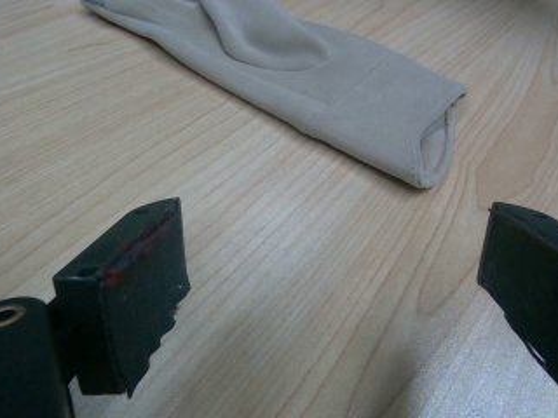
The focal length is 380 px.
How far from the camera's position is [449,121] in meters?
0.188

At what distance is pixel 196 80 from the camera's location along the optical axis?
0.205 m

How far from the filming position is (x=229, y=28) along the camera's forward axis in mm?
228

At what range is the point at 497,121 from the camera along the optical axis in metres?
0.192

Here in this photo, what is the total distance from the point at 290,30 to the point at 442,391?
20.6cm

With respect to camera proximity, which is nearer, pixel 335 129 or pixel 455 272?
pixel 455 272

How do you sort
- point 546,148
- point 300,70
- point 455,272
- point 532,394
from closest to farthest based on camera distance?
point 532,394 → point 455,272 → point 546,148 → point 300,70

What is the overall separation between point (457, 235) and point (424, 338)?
4.6cm

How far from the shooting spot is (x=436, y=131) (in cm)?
18.4

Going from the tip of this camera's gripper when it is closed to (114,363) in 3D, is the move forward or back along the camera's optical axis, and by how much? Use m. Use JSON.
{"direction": "back", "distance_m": 0.046}

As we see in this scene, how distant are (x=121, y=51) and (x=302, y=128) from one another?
4.74 inches

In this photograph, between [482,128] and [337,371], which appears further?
[482,128]

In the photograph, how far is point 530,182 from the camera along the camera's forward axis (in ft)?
0.535

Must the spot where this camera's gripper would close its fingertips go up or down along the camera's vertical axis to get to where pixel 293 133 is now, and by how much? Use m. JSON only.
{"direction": "up", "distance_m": 0.044}

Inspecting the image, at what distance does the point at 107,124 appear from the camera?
0.587 ft

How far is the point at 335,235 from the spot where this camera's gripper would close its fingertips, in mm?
30

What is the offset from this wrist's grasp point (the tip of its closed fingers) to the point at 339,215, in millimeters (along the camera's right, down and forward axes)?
(8, -5, 36)

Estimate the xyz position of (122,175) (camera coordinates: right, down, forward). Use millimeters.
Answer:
(-64, -14, 159)

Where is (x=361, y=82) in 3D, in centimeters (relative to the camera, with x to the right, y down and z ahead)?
(4.6, -7.1, 20.9)

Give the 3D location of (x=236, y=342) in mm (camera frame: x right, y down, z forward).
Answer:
(-13, 41, 116)

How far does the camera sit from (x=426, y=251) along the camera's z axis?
13.9cm

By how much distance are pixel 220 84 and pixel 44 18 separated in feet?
0.433

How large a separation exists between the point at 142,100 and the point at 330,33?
0.126 m

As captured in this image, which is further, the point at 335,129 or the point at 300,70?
the point at 300,70

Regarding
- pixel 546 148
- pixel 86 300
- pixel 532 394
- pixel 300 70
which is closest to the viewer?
pixel 86 300

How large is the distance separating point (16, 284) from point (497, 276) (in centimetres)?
14.2

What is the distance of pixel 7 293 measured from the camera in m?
0.124
